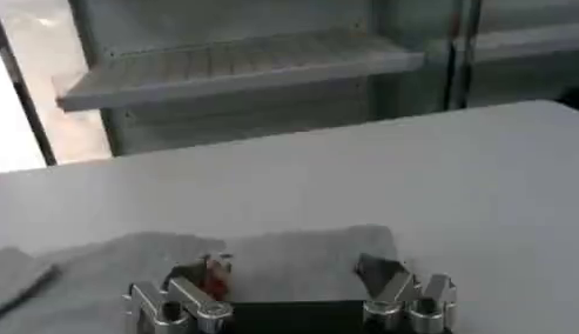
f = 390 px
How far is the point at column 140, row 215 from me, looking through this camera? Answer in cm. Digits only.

32.7

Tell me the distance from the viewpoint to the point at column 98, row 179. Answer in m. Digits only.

0.392

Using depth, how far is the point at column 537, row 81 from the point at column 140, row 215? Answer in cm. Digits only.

159.7

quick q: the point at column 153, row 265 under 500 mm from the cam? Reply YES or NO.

YES.

